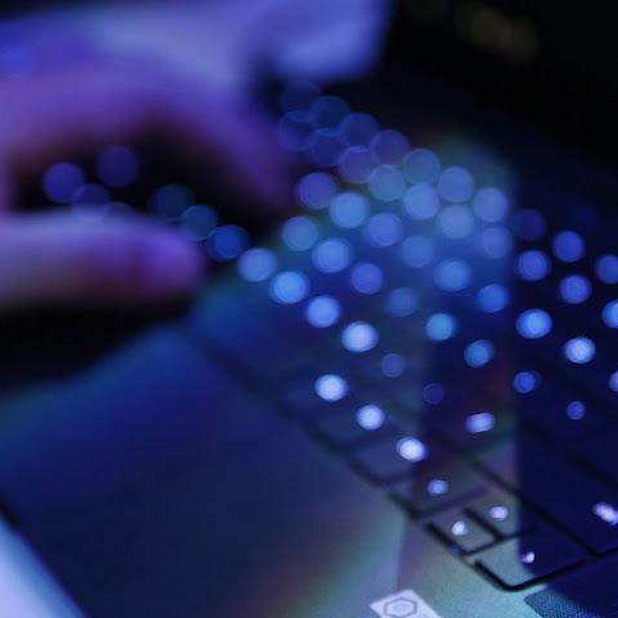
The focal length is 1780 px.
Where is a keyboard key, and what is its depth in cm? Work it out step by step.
Pixel: (530, 557)
Opposite edges: (477, 564), (580, 548)
Apparent size = sqrt((580 - 477)^2 + (564 - 548)^2) = 104 px
Physical size ≈ 1.8 cm
Distance from the camera = focal length * physical size / apparent size = 1780 * 1.8 / 104 = 30.8 cm
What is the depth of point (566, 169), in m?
0.412
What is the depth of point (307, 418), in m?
0.339
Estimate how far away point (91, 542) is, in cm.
31.5
